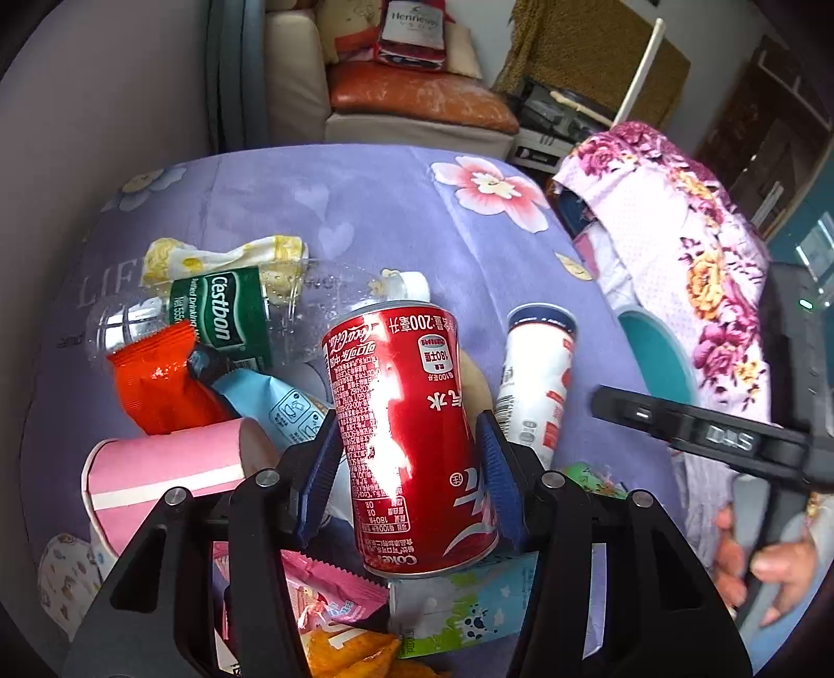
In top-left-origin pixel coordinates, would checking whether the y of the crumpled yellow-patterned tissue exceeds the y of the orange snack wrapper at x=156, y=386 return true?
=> No.
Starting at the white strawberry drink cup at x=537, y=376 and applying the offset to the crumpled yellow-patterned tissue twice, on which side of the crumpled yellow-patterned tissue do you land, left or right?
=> Left.
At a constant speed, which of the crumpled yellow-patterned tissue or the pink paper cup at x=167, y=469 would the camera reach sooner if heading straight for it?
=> The pink paper cup.
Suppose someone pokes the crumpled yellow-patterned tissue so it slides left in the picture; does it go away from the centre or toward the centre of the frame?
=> Away from the centre.
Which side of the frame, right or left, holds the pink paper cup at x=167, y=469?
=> Left.
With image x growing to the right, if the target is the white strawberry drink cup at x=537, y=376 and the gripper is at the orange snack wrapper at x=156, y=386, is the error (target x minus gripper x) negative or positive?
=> Positive.
